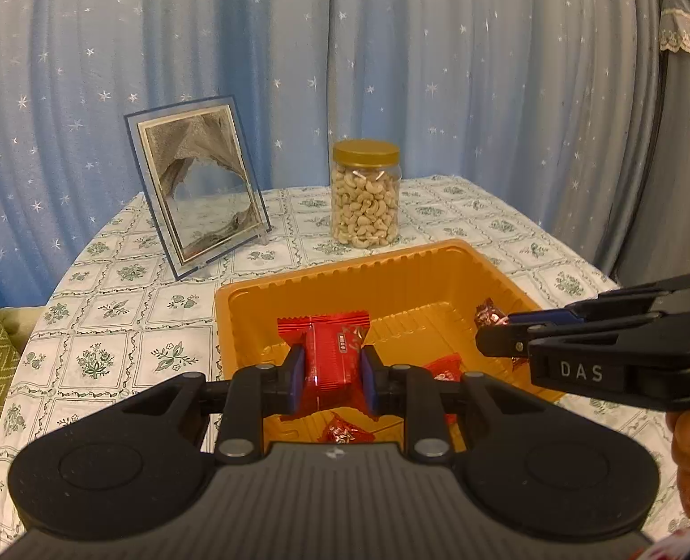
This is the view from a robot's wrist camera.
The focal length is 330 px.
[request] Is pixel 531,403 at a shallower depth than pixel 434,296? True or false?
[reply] True.
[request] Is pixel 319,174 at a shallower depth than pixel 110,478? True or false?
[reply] False.
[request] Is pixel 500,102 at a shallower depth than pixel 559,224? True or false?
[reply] True.
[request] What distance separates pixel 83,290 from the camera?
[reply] Roughly 367 mm.
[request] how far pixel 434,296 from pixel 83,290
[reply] Best guess: 469 mm.
